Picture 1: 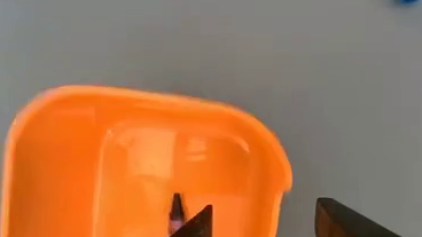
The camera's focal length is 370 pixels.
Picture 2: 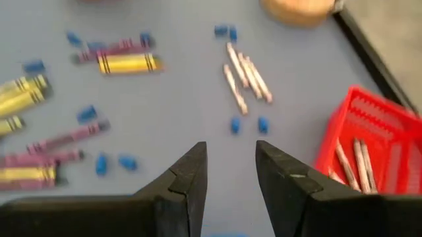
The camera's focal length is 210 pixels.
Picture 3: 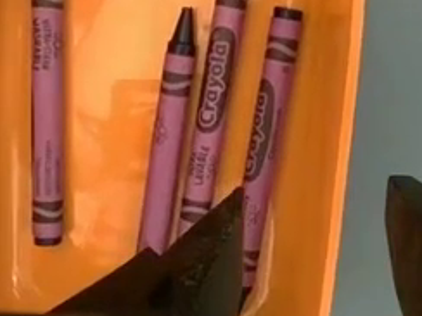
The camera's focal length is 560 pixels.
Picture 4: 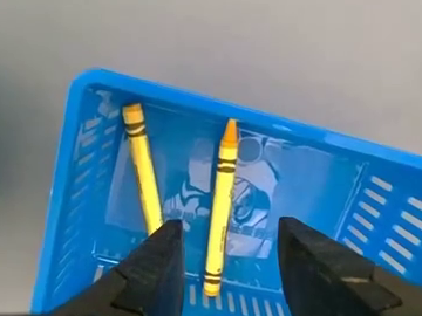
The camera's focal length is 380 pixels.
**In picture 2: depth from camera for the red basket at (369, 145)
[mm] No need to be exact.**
roughly 304 mm

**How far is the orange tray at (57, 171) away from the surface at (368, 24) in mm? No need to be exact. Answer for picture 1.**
roughly 156 mm

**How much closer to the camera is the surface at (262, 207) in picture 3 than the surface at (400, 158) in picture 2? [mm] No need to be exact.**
123 mm

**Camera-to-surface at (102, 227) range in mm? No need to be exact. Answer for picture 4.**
roughly 187 mm

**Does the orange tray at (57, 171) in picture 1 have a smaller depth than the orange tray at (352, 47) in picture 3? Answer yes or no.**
no

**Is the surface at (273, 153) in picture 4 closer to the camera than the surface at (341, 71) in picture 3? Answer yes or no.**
no

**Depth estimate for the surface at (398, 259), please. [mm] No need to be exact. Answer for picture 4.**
roughly 166 mm

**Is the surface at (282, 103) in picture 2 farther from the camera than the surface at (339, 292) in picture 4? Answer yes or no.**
yes

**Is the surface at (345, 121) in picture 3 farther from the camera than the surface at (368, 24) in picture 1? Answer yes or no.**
no

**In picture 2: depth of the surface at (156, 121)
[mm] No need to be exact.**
roughly 287 mm

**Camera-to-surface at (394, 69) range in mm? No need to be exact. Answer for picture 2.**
roughly 379 mm

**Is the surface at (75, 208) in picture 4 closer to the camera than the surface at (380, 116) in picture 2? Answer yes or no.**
yes

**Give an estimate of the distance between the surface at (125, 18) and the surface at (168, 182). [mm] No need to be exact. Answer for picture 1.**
roughly 85 mm

